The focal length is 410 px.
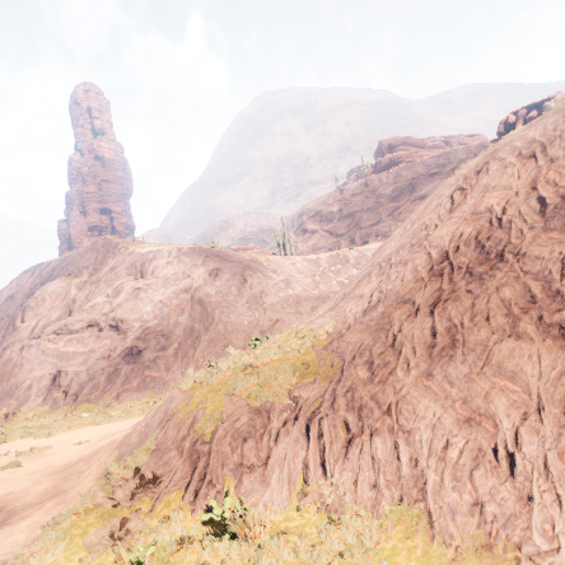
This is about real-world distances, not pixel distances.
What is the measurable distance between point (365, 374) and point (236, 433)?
9.52ft

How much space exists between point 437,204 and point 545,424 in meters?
8.95

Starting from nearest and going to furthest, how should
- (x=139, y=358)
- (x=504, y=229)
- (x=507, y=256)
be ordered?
(x=507, y=256), (x=504, y=229), (x=139, y=358)

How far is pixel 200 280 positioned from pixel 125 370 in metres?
8.12

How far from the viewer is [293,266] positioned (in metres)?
34.6

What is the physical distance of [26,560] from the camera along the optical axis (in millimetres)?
6799

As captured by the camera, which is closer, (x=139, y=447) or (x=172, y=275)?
(x=139, y=447)

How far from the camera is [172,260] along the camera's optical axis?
2907cm

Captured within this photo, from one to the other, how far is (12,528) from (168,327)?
16412 millimetres

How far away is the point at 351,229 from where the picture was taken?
51988mm

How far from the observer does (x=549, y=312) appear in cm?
664

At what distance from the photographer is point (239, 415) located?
28.4 feet

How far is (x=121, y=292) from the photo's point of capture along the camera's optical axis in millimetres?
26870

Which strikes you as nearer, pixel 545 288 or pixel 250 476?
pixel 545 288

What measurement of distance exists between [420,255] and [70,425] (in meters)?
16.5

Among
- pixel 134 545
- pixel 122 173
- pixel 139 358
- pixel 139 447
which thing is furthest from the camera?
pixel 122 173

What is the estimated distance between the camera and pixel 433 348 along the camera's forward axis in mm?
7646

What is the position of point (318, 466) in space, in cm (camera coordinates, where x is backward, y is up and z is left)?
(-724, -335, -66)

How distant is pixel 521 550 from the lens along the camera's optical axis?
462 cm

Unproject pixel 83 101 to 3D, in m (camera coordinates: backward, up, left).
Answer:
(-63.92, 27.46, 30.35)

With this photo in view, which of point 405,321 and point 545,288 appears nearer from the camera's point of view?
point 545,288

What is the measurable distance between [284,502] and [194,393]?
4387 millimetres

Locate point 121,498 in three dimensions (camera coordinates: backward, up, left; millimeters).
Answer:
(-7357, -3970, 2951)
